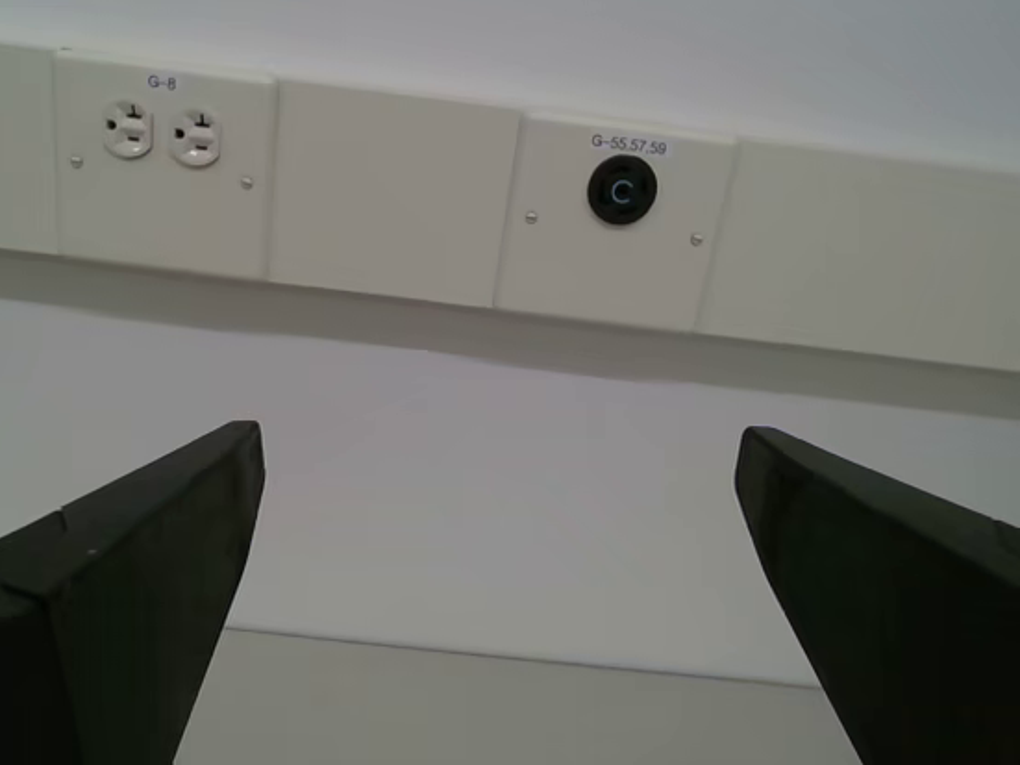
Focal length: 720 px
[INFO] the round socket at x=622, y=186 - width: 42 mm
[INFO] the outlet at x=124, y=117 real width: 27 mm
[INFO] the round socket at x=622, y=186 depth from viewpoint: 430 mm
